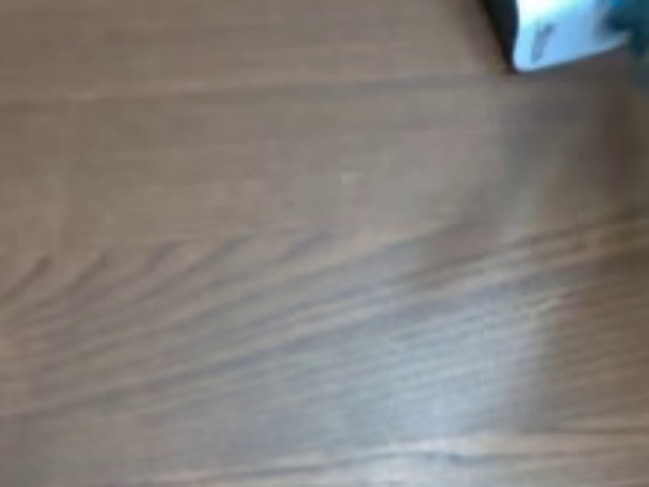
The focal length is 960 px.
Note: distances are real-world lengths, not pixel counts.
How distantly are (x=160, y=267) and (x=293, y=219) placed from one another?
0.243 ft

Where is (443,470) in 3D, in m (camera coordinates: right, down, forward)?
(0.063, 0.118, 0.491)

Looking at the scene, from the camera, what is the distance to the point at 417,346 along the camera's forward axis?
1.685ft

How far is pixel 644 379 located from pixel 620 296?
49 mm

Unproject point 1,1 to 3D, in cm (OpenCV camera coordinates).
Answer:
(-17.7, -13.5, 58.1)

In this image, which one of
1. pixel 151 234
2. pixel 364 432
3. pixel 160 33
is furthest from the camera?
pixel 160 33

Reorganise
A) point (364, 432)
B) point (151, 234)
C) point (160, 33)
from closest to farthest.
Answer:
point (364, 432) < point (151, 234) < point (160, 33)

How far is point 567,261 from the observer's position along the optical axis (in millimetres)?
531

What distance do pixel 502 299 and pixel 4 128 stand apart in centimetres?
28.5

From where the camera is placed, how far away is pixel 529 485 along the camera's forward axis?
0.488 meters

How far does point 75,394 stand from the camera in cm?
50.4

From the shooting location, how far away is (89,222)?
1.759 ft

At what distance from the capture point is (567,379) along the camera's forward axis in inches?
19.98

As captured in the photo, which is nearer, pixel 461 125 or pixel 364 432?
pixel 364 432

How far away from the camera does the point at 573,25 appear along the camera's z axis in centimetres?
53.7

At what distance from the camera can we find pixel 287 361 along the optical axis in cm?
51.1

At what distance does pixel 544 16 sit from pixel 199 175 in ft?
0.687

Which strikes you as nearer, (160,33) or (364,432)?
(364,432)

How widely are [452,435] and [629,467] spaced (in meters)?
0.098

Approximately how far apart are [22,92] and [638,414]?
380mm

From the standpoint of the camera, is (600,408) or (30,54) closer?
(600,408)

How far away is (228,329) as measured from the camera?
0.516 metres

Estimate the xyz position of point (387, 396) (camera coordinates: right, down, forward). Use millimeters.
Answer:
(35, 81, 504)
